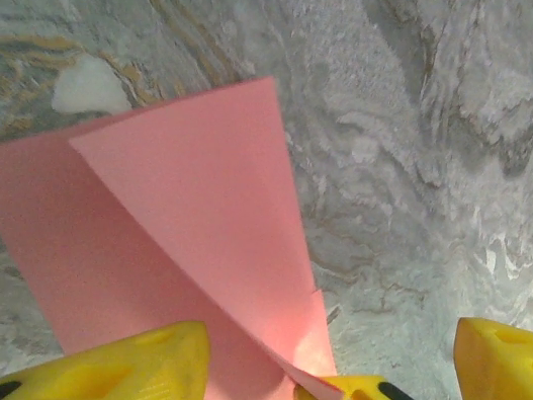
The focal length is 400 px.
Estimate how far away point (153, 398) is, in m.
0.066
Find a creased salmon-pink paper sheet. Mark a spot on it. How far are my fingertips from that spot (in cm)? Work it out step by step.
Where the fingertips would meet: pixel (330, 341), depth: about 9.3 cm
Creased salmon-pink paper sheet: pixel (145, 219), depth: about 13.1 cm
Forward = object depth - fingertip depth = 13.1 - 9.3 = 3.8 cm
Right of the fingertips: about -6.1 cm
Down from the fingertips: about -2.6 cm
Straight-line distance = sqrt(forward^2 + right^2 + down^2) = sqrt(3.8^2 + (-6.1)^2 + (-2.6)^2) = 7.6 cm
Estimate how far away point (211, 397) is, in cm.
15.8
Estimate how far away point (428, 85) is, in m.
0.256
